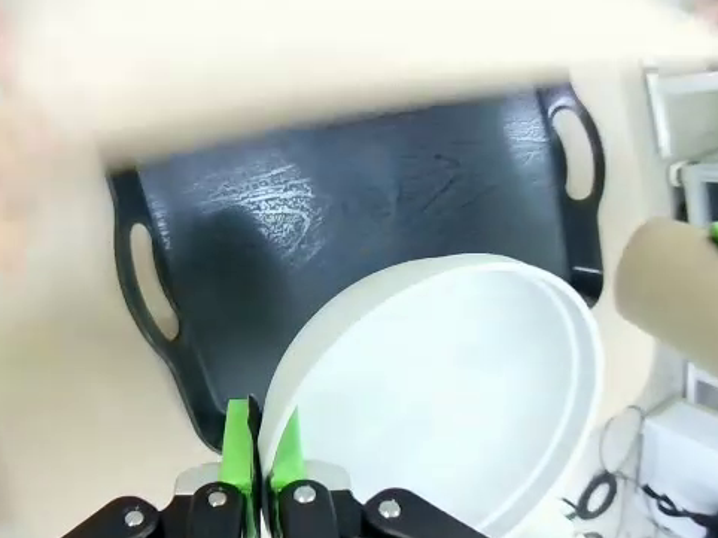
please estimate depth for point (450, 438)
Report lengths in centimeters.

about 18.4 cm

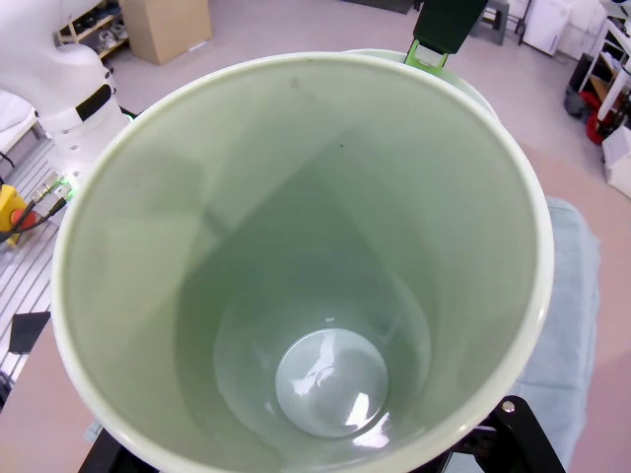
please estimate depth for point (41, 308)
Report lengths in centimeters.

about 40.6 cm

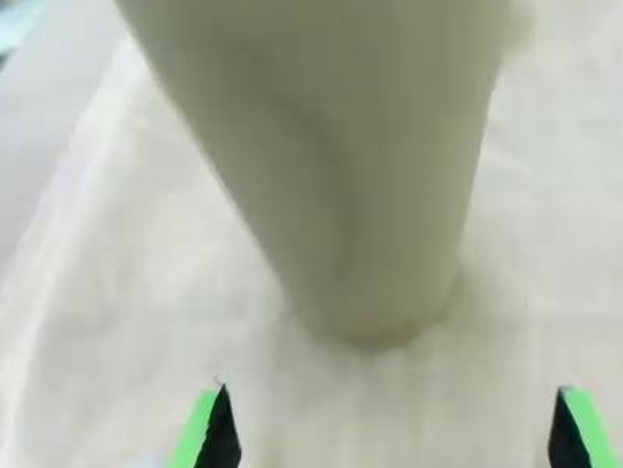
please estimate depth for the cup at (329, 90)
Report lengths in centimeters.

about 9.4 cm

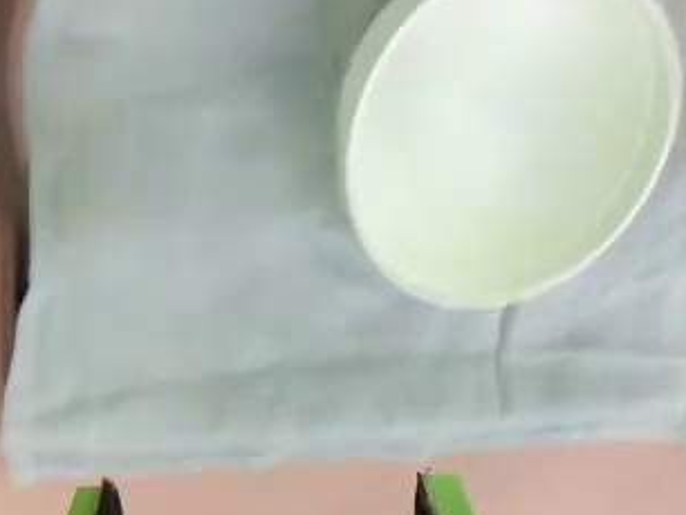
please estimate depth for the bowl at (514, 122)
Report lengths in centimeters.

about 28.1 cm

